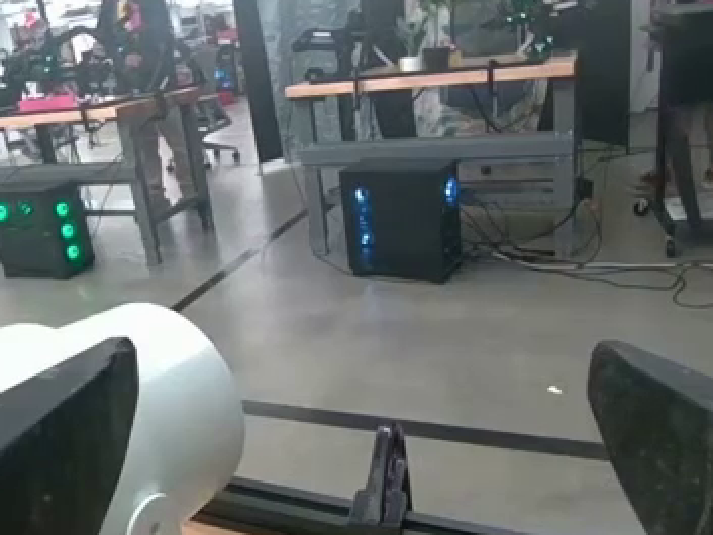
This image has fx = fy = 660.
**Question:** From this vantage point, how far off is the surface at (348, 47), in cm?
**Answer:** 283.3 cm.

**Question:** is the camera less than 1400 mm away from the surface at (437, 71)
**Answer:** No.

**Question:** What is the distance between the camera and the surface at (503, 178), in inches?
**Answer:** 119.1 in.

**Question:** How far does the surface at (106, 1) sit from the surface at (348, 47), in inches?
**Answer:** 50.8 in.

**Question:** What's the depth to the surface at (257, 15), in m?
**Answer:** 4.320 m.

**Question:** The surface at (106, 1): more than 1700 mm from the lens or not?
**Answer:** Yes.

